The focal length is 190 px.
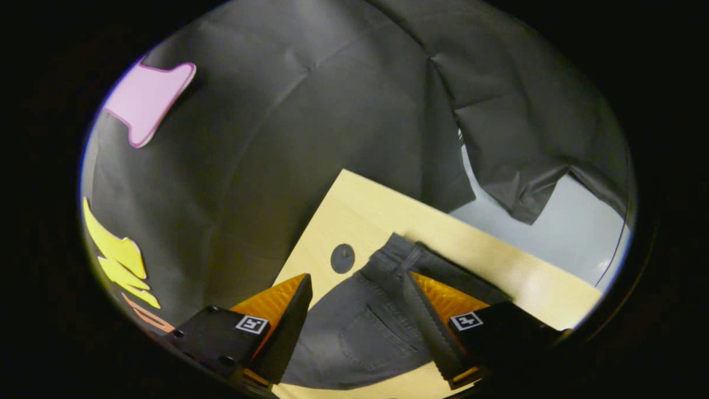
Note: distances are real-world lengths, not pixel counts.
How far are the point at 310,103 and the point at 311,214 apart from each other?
25.4 cm

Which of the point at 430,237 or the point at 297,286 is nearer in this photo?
the point at 297,286

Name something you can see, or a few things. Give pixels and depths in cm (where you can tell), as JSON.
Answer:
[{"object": "black cloth wall", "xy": [308, 115], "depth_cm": 28.1}, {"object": "jeans", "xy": [360, 323]}]

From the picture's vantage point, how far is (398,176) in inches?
16.59

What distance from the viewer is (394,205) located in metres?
0.265

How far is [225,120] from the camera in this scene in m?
0.211

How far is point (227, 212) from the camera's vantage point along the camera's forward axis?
27.5cm

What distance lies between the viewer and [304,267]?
34.6 cm

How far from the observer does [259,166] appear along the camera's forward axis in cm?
28.5

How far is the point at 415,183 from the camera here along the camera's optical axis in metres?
0.449

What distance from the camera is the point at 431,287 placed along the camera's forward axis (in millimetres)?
110

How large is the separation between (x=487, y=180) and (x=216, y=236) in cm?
90.2

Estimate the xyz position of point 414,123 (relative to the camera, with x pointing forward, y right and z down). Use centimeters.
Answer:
(36.0, 13.0, -18.8)

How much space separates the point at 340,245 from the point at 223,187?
229mm

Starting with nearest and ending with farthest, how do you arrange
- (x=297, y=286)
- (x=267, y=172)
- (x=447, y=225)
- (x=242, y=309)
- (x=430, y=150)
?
(x=242, y=309)
(x=297, y=286)
(x=447, y=225)
(x=267, y=172)
(x=430, y=150)

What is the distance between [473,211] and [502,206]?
16.3 centimetres

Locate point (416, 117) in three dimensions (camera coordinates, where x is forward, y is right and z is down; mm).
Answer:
(353, 134, -204)

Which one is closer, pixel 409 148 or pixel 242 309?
pixel 242 309
